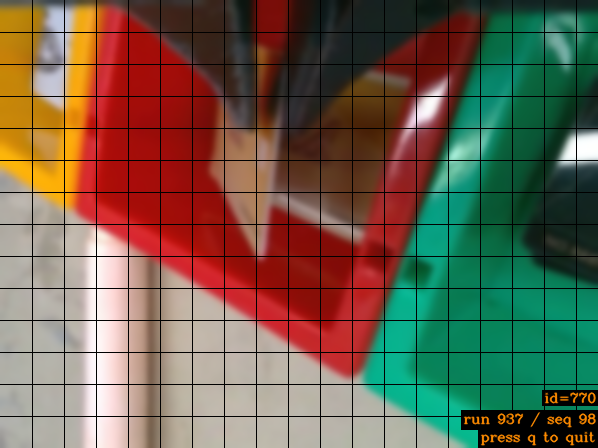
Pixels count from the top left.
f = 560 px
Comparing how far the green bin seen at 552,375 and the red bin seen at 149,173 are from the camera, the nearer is the green bin.
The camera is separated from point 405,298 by 140 mm.
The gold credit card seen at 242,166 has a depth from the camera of 176 mm.
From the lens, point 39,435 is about 385 mm away.
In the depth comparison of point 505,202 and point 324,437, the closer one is point 505,202.
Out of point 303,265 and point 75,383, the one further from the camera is point 75,383.
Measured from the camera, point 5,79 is 266 mm away.
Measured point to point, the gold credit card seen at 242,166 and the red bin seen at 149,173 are 49 mm apart.
